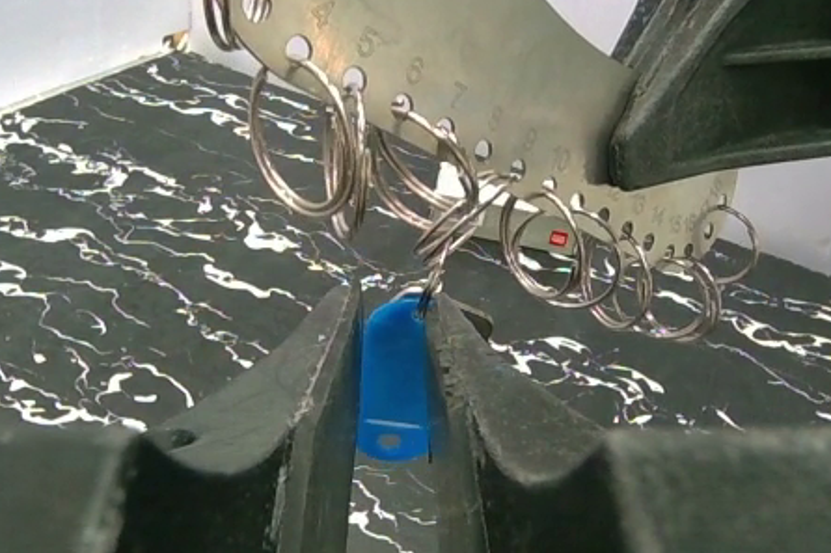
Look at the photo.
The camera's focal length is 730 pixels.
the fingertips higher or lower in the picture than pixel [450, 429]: higher
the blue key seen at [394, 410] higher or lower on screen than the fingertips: lower
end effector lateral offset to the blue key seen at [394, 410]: right by 1 mm
